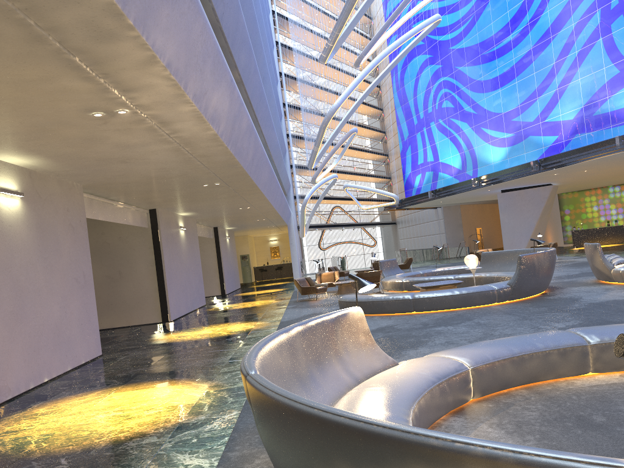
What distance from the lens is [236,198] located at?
16.4m

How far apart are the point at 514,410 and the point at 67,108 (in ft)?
18.1

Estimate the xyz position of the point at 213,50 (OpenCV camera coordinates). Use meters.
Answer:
(-1.17, -2.41, 6.44)

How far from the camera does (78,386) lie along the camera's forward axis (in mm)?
7967

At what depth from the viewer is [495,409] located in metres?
4.66

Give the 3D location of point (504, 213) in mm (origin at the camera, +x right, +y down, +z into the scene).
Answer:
(12066, -2439, 33896)

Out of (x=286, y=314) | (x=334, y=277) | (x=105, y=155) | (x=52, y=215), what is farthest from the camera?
(x=334, y=277)

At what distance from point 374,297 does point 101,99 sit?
7.67 meters

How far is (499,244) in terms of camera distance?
51720 mm

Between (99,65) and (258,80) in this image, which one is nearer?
(99,65)

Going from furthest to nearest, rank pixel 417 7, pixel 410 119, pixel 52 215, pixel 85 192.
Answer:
pixel 410 119 → pixel 417 7 → pixel 85 192 → pixel 52 215

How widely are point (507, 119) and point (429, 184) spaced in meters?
9.31

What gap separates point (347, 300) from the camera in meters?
12.6

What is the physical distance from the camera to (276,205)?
21435mm

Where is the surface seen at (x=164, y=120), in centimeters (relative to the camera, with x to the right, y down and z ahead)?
(-191, -170, 697)

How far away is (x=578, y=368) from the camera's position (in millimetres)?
5229

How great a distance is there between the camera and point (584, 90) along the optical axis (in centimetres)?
2466

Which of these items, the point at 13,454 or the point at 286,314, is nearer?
the point at 13,454

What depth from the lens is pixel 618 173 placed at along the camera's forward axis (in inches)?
1184

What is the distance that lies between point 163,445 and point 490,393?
299cm

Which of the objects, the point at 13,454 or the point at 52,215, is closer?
the point at 13,454

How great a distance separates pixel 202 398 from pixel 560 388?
12.7 ft

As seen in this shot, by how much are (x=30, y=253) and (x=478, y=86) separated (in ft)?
95.8
